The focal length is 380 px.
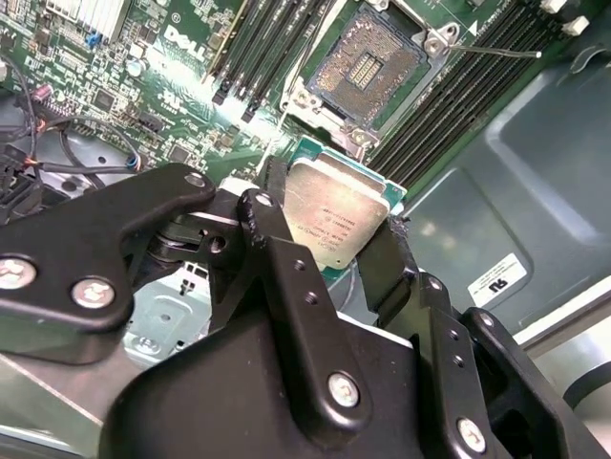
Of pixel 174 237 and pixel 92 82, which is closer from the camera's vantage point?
pixel 174 237

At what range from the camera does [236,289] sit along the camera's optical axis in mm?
102

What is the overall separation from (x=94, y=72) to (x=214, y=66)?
0.256 ft

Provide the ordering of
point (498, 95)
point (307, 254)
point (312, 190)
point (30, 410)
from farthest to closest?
point (498, 95), point (312, 190), point (307, 254), point (30, 410)

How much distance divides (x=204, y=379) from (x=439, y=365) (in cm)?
5.0

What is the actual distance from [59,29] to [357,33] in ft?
0.589

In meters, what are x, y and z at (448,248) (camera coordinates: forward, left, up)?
(0.234, -0.089, -0.013)

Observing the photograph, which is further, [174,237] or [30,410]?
[174,237]

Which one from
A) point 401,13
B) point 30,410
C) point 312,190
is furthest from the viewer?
point 401,13

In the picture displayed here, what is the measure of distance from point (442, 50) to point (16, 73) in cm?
26.6

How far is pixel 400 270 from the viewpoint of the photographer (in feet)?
0.427

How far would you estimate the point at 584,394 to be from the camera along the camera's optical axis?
0.968 ft

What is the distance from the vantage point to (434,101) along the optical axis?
245 mm

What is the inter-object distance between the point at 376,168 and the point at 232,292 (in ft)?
0.640

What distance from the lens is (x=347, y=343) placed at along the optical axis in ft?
0.239

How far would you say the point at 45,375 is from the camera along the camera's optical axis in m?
0.058

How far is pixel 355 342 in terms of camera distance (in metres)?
0.083

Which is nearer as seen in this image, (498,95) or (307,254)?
(307,254)

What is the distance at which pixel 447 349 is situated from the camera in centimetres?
8.8

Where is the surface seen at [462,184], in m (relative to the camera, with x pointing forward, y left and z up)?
(0.253, -0.106, 0.029)

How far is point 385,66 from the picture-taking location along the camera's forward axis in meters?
0.233

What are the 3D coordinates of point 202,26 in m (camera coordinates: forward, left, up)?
(0.224, 0.061, 0.120)

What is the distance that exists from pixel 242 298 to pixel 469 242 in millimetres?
169
